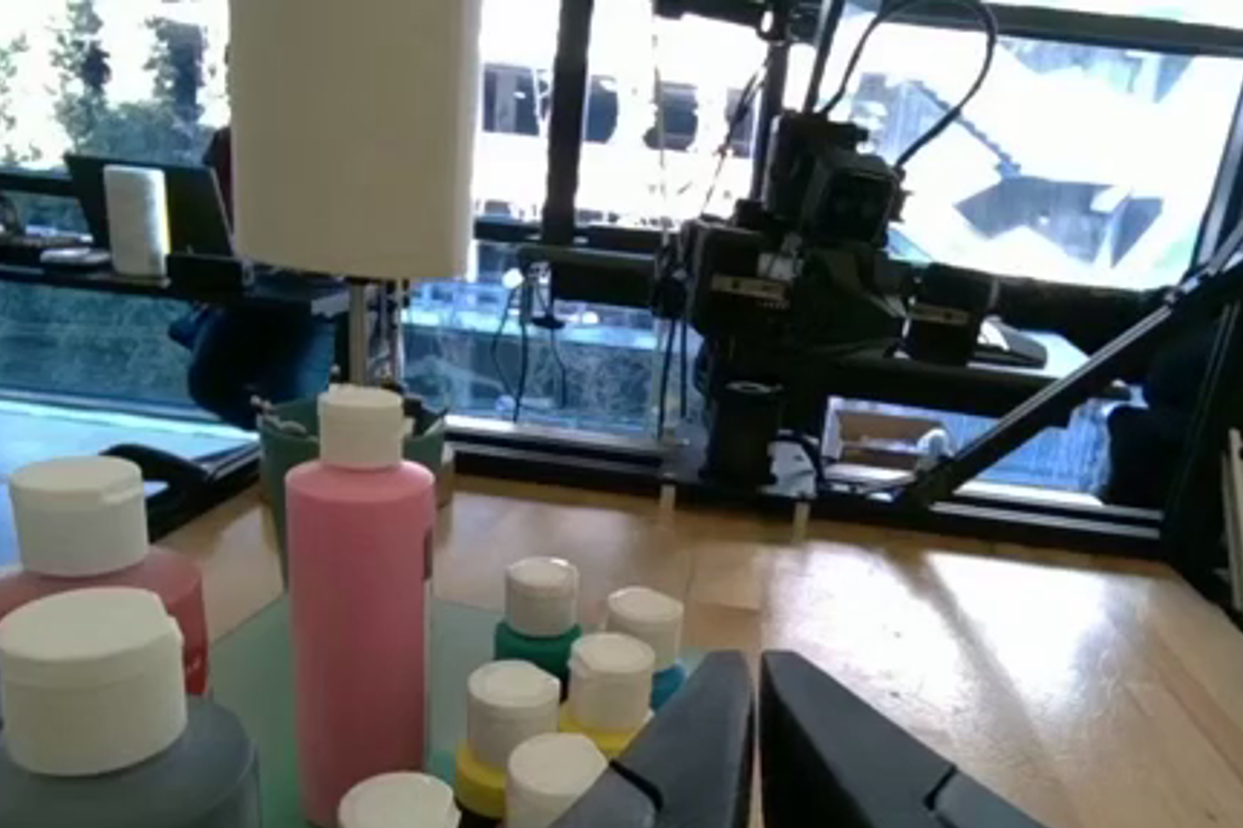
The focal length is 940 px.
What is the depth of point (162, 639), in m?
0.157
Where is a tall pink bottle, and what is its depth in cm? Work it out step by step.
Position in the image: (359, 491)
Edges: (292, 608), (425, 608)
Size in pixels = 425 - 292 = 133 px
Actual size ≈ 4.4 cm
Distance = focal length * actual size / size in pixels = 940 * 4.4 / 133 = 31.1 cm
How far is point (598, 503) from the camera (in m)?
0.738
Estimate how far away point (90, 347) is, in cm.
346.5
